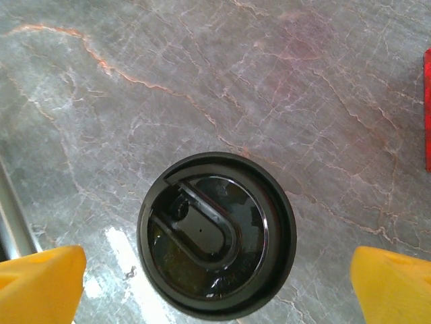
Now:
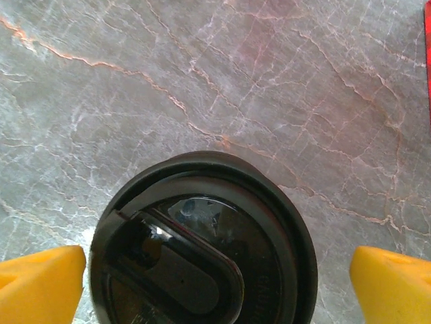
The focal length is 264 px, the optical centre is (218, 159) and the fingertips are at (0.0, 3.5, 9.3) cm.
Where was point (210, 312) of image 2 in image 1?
[215, 253]
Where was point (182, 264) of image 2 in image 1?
[202, 220]
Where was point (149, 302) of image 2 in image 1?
[177, 242]
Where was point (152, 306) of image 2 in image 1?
[179, 245]
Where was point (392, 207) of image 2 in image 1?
[385, 220]
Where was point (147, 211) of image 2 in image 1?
[183, 182]
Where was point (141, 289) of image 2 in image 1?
[172, 234]
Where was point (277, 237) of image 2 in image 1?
[267, 209]
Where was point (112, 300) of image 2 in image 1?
[153, 241]
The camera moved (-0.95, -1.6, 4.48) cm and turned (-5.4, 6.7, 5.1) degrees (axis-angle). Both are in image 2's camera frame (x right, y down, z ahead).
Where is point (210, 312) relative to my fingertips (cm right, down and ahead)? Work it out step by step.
Match in image 1: (215, 253)
Lens distortion: small
With the camera's turn undone = (215, 253) rotated by (5.4, -6.7, -5.1) degrees = (192, 228)
Parallax in y = 228 - 312 = -84 px
Pixels from centre = 228 - 159 = 69 px
Depth = (focal length · move down - pixels from centre · move ahead) / parallax = (264 · (-1.6) - 69 · 4.48) / (-84) = (-422.4 - 309.12) / (-84) = -731.52 / (-84) = 8.7 cm
Right of the camera = (x - centre x) · depth / focal length = (210 - 218) · 8.7 / 264 = -0.3 cm
Down from the camera = (y - centre y) · depth / focal length = (312 - 159) · 8.7 / 264 = 5.0 cm
From the fingertips = (right, down, depth) - fingertips = (-0.3, 5.0, 8.7) - (0.0, 3.5, 9.3) = (-0.3, 1.5, -0.6) cm
Between the fingers? maybe
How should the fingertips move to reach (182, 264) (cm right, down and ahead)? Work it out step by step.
Match in image 1: (202, 220)
Lens distortion: small
With the camera's turn undone = (202, 220) rotated by (5.4, -6.7, -5.1) degrees = (176, 197)
Parallax in y = 197 - 264 = -67 px
Pixels from centre = 197 - 159 = 38 px
Depth = (focal length · move down - pixels from centre · move ahead) / parallax = (264 · (-1.6) - 38 · 4.48) / (-67) = (-422.4 - 170.24) / (-67) = -592.64 / (-67) = 8.8 cm
Right of the camera = (x - centre x) · depth / focal length = (182 - 218) · 8.8 / 264 = -1.2 cm
Down from the camera = (y - centre y) · depth / focal length = (264 - 159) · 8.8 / 264 = 3.5 cm
From the fingertips = (right, down, depth) - fingertips = (-1.2, 3.5, 8.8) - (0.0, 3.5, 9.3) = (-1.2, 0.0, -0.5) cm
Between the fingers? yes
